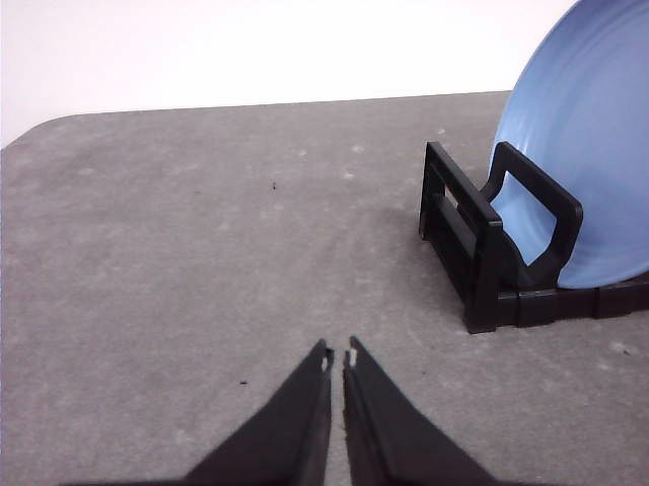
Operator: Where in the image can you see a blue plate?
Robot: (588, 152)
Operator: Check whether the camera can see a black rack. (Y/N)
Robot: Y
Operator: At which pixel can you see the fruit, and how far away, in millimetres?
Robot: Not in frame
